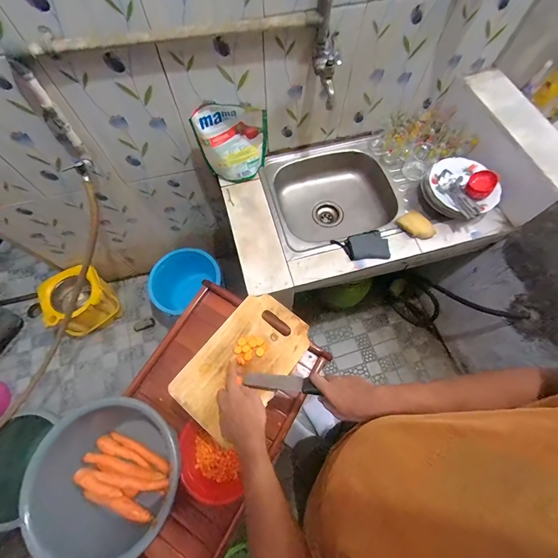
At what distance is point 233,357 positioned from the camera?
24.57 inches

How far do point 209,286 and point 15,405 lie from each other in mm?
1102

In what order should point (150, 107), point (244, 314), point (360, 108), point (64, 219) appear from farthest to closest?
point (64, 219) > point (360, 108) > point (150, 107) > point (244, 314)

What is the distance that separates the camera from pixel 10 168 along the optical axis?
815mm

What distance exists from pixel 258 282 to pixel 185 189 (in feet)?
1.530

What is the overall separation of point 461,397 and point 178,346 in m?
0.687

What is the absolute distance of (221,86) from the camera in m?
0.759

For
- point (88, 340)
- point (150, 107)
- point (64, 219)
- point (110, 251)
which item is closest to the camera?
point (150, 107)

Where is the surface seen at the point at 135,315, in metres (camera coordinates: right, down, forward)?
(-0.710, 0.180, 1.446)

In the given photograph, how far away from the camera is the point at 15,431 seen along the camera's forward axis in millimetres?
1105

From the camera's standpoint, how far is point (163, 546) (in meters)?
0.663

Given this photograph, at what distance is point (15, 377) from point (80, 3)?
1469 millimetres

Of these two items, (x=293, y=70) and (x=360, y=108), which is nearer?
(x=293, y=70)

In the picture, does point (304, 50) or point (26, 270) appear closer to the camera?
point (304, 50)

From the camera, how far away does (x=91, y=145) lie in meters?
0.804

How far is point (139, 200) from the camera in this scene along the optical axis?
3.471ft

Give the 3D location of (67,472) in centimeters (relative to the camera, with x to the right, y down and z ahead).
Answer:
(-47.6, 43.7, 66.0)

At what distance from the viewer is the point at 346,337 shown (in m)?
1.449

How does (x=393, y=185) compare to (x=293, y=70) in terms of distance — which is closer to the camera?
(x=293, y=70)

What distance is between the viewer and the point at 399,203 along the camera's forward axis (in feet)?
3.196

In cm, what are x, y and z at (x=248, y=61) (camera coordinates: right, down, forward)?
(-7.4, -53.1, 71.6)

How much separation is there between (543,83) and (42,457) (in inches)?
86.67

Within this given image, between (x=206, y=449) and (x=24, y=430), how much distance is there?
0.906 metres
